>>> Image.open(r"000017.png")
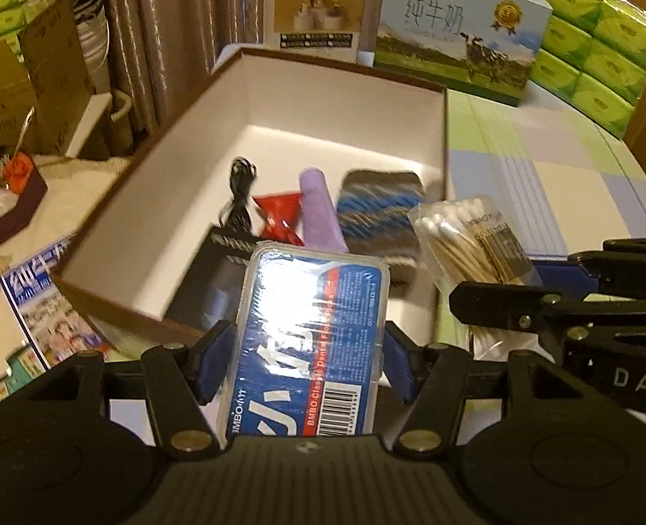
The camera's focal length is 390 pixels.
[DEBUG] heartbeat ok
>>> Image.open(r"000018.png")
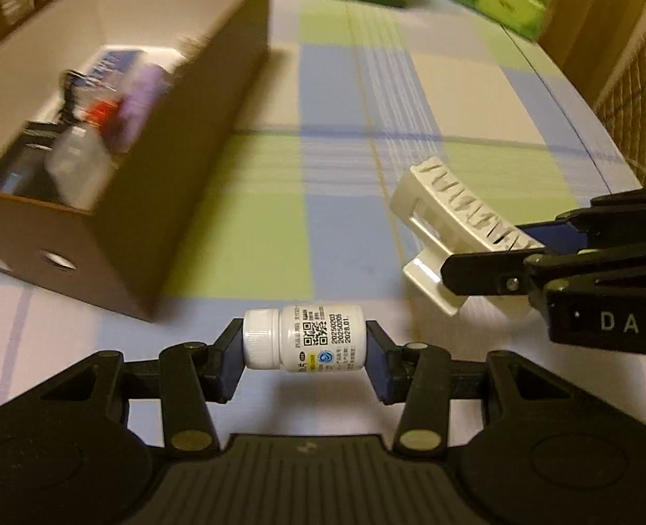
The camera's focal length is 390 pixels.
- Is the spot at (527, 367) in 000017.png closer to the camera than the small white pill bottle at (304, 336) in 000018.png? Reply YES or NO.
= YES
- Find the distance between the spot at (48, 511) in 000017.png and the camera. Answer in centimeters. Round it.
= 4
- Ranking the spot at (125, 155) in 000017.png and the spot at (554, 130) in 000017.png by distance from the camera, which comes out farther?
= spot at (125, 155) in 000017.png
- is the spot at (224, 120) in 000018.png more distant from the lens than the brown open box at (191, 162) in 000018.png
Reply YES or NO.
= YES
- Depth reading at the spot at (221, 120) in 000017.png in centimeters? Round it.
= 42
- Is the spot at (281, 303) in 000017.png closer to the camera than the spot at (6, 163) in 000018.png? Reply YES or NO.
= YES
